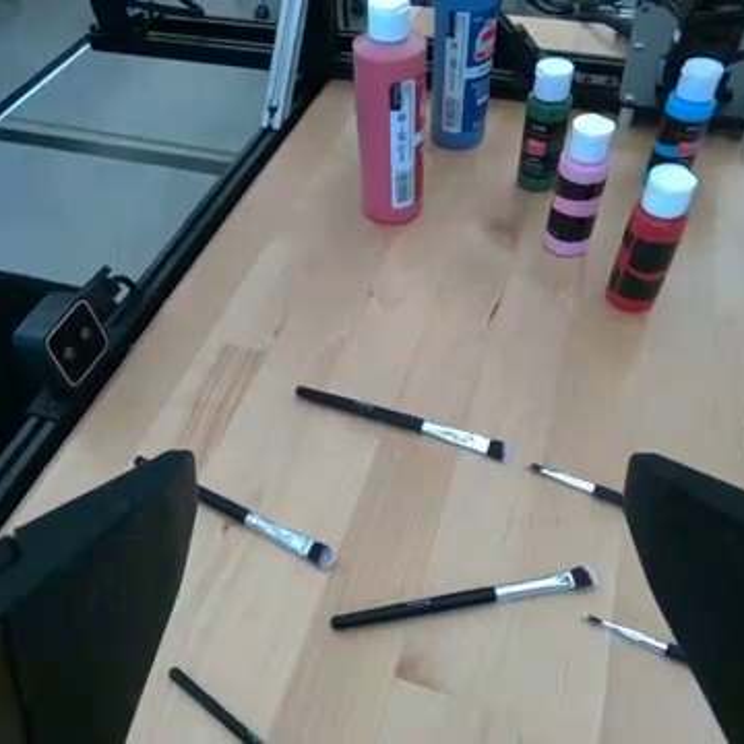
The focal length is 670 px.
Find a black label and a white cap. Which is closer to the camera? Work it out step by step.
Black label: pixel (544, 133), depth: about 51.5 cm
White cap: pixel (672, 182), depth: about 39.5 cm
Comparison: 39.5 < 51.5
Closer to the camera: white cap
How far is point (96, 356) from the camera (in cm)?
43.8
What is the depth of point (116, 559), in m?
0.078
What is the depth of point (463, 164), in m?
0.588
